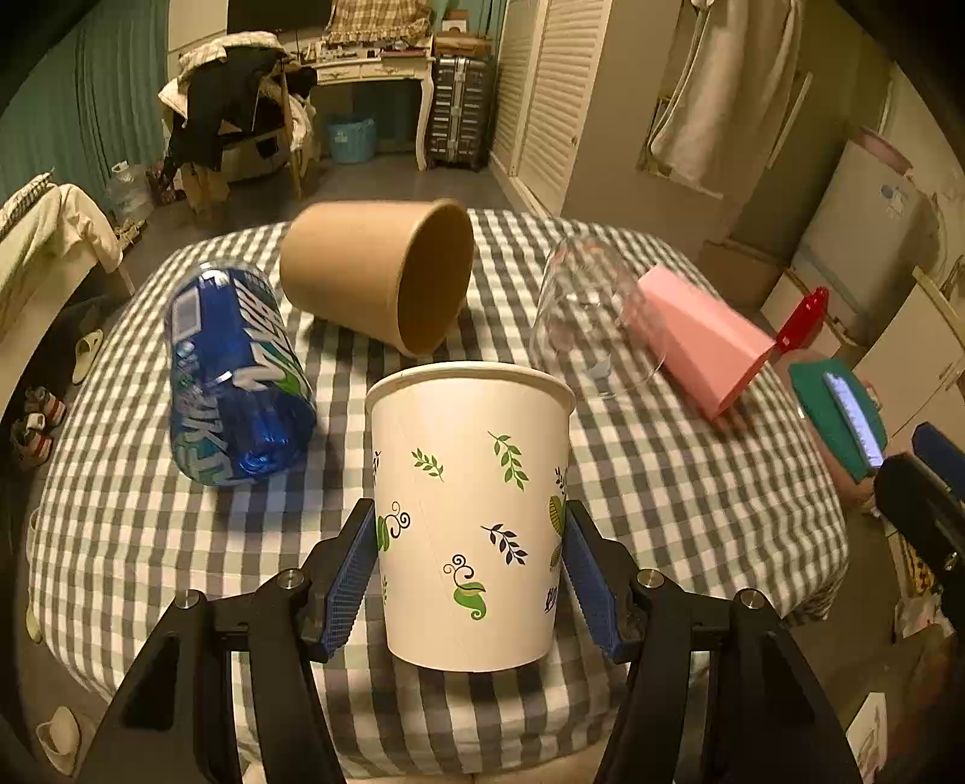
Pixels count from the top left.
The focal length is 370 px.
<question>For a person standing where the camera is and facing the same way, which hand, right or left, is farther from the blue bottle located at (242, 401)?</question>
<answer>right</answer>
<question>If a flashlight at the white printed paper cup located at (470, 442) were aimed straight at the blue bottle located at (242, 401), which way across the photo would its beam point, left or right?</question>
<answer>left</answer>
